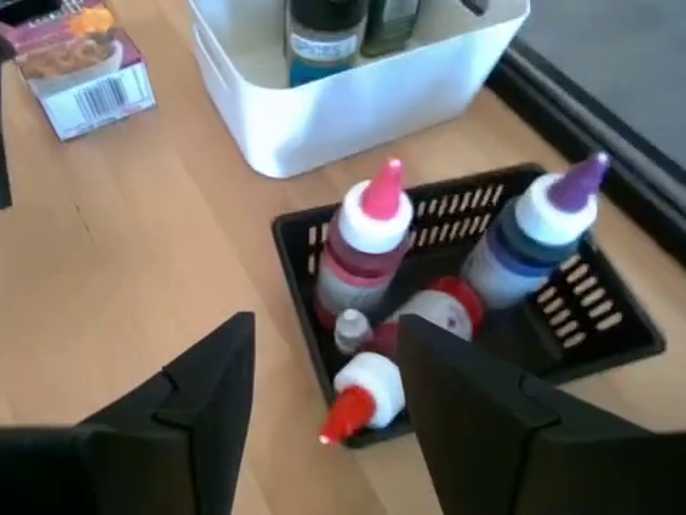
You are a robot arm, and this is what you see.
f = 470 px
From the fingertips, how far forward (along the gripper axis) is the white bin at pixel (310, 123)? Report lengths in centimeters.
18.2 cm
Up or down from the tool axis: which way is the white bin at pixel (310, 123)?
up
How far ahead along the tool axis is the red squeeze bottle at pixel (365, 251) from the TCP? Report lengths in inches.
3.3 in
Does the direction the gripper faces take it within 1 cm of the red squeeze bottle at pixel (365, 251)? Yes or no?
no
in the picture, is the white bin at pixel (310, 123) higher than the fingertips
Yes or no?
yes
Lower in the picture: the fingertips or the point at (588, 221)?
the fingertips
